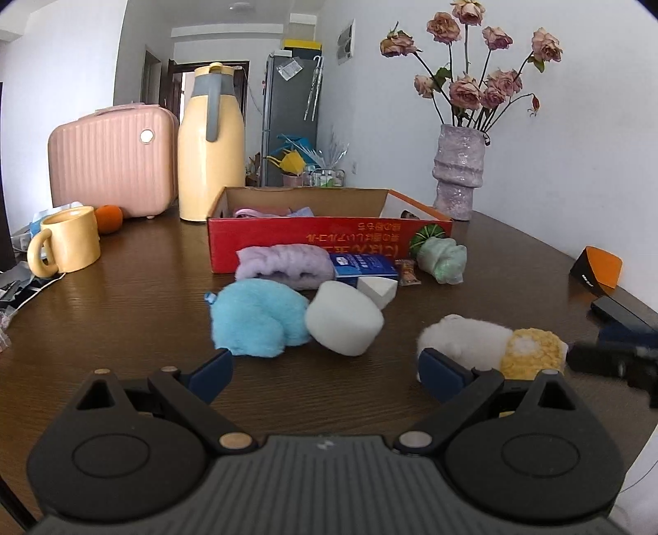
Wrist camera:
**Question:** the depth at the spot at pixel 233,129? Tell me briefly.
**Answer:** About 509 millimetres.

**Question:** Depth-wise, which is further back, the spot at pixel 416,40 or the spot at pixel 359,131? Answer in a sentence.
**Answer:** The spot at pixel 359,131 is the farther one.

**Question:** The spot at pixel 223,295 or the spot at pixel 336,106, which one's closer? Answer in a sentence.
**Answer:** It's the spot at pixel 223,295.

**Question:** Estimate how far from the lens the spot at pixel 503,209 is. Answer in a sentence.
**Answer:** It's 807 millimetres away.

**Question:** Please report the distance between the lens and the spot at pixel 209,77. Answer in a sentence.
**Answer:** The spot at pixel 209,77 sits about 437 millimetres away.

